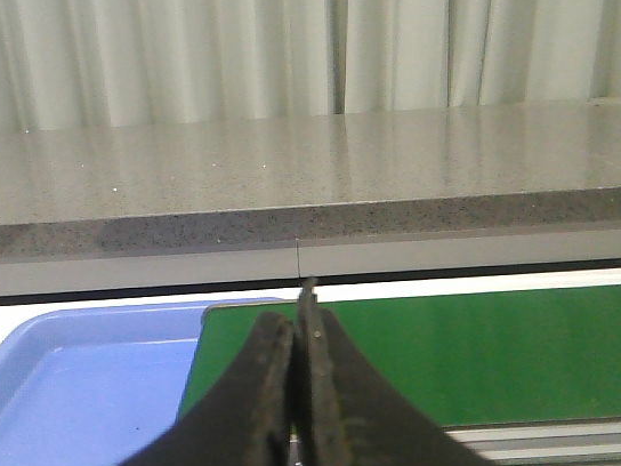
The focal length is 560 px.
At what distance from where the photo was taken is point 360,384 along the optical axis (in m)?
0.09

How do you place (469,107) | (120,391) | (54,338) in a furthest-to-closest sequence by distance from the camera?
(469,107) → (54,338) → (120,391)

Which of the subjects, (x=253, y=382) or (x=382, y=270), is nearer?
(x=253, y=382)

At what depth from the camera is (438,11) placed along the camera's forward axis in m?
1.09

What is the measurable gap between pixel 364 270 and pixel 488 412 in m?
0.32

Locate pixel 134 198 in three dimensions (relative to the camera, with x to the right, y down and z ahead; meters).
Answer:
(-0.209, -0.041, 0.659)

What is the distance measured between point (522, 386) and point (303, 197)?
0.34 meters

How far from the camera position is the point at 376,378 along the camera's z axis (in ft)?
0.29

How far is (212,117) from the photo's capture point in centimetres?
116.1

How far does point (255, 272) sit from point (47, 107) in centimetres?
74.5

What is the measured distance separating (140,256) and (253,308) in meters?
0.23

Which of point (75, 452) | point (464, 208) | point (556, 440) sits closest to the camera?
point (556, 440)

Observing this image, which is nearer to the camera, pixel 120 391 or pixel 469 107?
pixel 120 391

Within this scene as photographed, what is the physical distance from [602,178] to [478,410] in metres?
0.40

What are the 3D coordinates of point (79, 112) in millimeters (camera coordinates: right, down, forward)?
(-474, -247, 1135)

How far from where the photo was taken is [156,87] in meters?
1.13

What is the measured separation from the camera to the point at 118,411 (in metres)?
0.43

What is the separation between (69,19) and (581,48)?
3.274 feet

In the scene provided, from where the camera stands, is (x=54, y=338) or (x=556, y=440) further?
(x=54, y=338)

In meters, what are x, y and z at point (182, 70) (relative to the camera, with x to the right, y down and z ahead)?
(-0.261, -0.330, 1.124)

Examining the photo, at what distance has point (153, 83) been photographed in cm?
113.0

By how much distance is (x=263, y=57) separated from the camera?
1.13 m

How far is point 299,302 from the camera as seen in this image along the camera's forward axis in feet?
0.40
